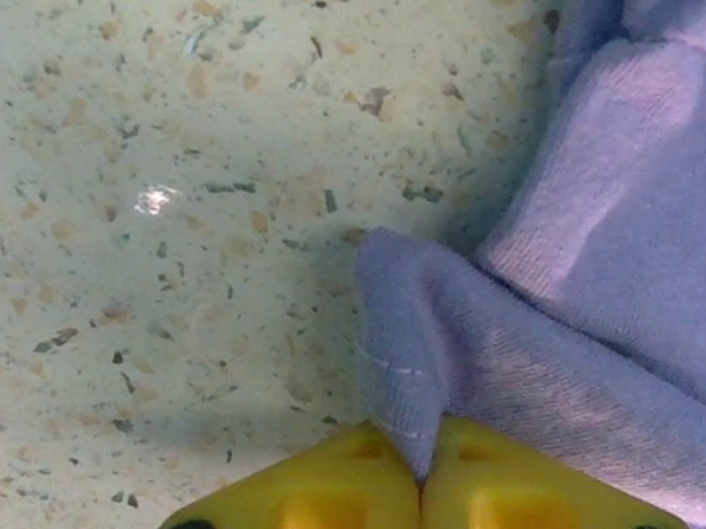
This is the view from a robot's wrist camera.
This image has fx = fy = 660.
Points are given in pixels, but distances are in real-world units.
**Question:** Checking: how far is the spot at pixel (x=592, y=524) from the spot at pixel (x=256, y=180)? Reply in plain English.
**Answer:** 2.2 inches or so.

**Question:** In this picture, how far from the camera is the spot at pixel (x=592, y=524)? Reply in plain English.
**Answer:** About 2.5 inches.

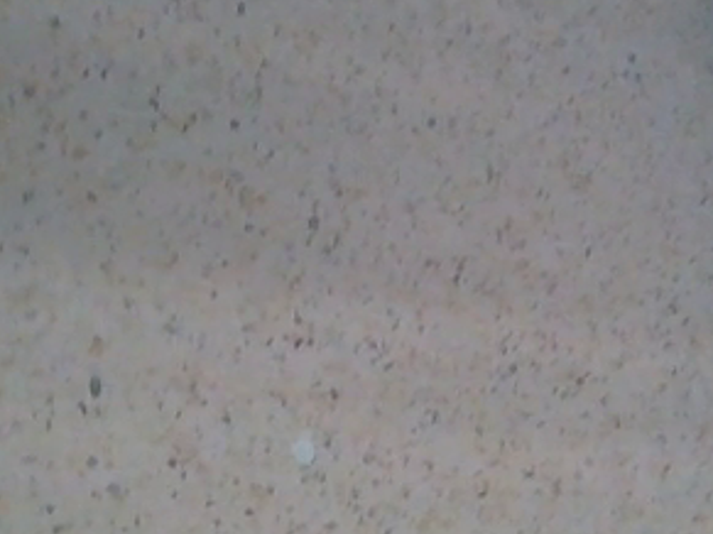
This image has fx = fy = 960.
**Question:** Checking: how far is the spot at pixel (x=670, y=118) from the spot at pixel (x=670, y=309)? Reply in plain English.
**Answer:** 3.3 inches or so.

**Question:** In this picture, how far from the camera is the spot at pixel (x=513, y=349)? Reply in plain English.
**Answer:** About 12.9 inches.

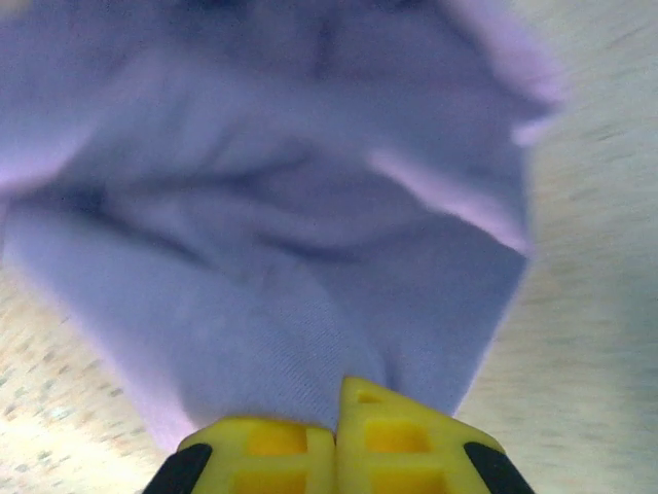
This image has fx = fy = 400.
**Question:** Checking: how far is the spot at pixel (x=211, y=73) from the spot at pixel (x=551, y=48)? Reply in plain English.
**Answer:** 6.4 inches or so.

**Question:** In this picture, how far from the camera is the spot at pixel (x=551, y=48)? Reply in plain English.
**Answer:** About 7.7 inches.

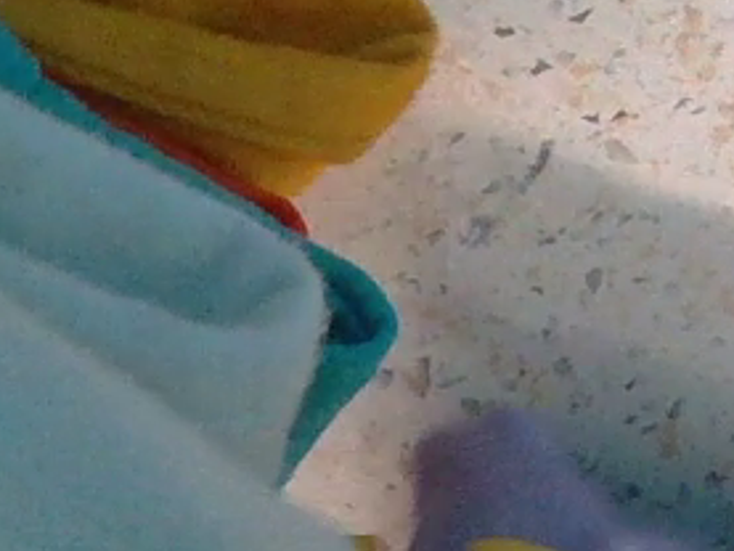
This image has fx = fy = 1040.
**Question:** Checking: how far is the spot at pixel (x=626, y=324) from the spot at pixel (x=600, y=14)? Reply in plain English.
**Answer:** 1.8 inches or so.

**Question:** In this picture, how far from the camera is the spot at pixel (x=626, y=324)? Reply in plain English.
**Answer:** About 6.0 inches.

